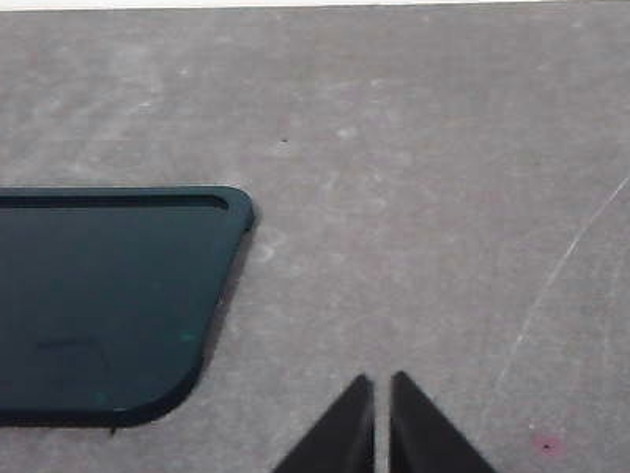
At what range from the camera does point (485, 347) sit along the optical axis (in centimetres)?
29.1

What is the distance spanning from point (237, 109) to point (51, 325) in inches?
9.15

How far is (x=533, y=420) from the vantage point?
25.7cm

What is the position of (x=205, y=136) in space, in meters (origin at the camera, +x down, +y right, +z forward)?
(-0.066, -0.072, 0.476)

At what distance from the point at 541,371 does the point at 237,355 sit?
0.124 metres

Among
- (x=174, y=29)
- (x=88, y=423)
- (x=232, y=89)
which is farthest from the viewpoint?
(x=174, y=29)

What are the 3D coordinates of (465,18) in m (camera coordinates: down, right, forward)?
(-0.200, 0.138, 0.640)

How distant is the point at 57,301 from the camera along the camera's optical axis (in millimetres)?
336

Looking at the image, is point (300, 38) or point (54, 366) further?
point (300, 38)

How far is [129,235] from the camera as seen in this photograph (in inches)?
14.83

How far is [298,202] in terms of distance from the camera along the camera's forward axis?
0.399 meters

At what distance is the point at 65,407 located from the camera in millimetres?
277

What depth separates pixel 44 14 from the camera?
71.8 cm

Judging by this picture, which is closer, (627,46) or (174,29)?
(627,46)

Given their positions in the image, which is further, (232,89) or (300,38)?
(300,38)

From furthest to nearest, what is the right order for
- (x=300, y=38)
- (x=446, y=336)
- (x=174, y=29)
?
1. (x=174, y=29)
2. (x=300, y=38)
3. (x=446, y=336)

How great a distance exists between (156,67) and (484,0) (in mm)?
312

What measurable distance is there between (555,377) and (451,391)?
0.042 meters

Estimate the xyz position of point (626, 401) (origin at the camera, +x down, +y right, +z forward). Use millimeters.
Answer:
(62, 117, 261)

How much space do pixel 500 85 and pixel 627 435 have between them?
12.60 inches

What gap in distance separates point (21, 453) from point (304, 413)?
0.335 ft

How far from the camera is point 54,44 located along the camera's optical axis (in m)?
0.643

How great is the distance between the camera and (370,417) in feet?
0.354
